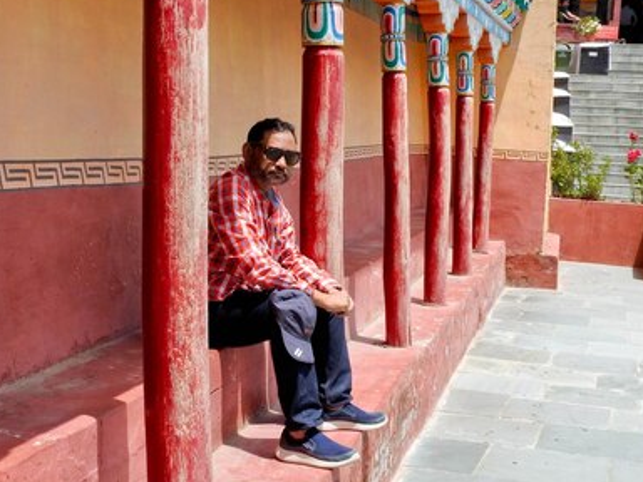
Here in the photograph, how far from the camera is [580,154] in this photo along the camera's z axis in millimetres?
14249

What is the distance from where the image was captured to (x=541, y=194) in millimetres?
11838

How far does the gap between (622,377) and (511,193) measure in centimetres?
448

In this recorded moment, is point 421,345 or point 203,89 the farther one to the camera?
point 421,345

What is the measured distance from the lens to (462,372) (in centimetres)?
769

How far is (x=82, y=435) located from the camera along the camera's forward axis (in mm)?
3064

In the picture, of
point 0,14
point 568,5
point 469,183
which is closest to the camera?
point 0,14

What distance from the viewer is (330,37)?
15.0ft

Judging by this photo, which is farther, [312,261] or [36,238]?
[312,261]

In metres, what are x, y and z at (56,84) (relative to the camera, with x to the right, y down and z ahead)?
(-1.06, -0.63, 3.86)

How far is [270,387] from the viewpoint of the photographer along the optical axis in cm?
483

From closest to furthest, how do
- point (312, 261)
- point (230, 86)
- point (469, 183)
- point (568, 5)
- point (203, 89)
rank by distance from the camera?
1. point (203, 89)
2. point (312, 261)
3. point (230, 86)
4. point (469, 183)
5. point (568, 5)

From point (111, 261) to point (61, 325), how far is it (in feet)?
1.55

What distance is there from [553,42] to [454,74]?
2364 mm

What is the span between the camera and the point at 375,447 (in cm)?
478

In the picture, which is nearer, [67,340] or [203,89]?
[203,89]

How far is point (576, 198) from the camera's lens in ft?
45.3

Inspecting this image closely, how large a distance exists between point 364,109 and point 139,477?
6891mm

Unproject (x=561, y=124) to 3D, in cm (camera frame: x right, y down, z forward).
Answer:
(416, -203, 1745)

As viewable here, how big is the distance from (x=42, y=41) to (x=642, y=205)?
10.8 m

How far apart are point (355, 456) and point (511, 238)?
313 inches

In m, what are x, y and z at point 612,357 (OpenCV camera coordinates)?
(2.39, 0.96, 8.38)

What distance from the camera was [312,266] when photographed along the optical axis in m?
4.35
